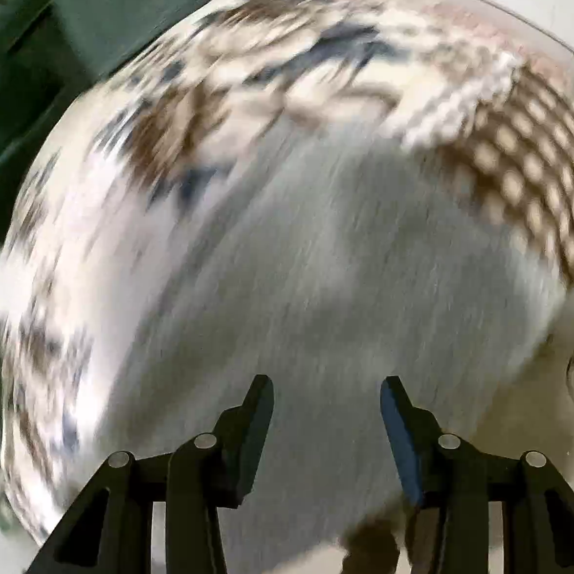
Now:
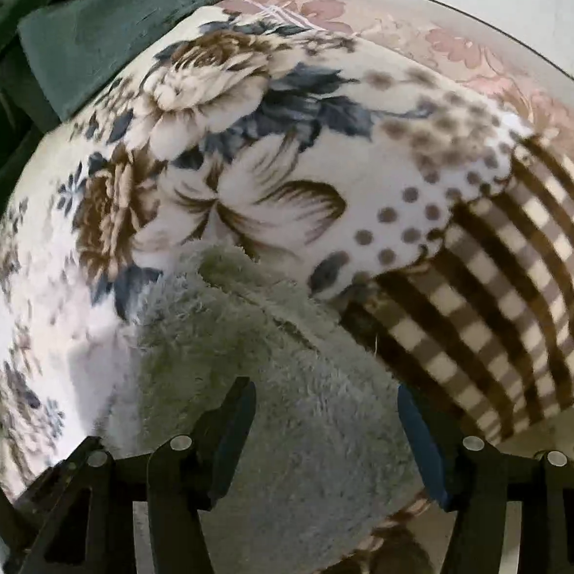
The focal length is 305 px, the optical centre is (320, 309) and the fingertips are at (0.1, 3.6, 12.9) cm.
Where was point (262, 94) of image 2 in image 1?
[313, 40]
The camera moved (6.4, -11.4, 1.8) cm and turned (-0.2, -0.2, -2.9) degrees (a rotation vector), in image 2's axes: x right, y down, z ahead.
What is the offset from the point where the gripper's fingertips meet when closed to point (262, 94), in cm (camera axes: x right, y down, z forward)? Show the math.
Match in image 1: (313, 40)
Lens distortion: too large to triangulate
Estimated depth: about 23.3 cm
Right of the camera: about -5.5 cm
Down from the camera: about -20.5 cm
From the fingertips = (right, down, depth) - fingertips = (-5.5, -20.5, 23.3) - (0.1, 3.6, 12.9) = (-5.6, -24.1, 10.4) cm
Is that point where the fingertips would close? no
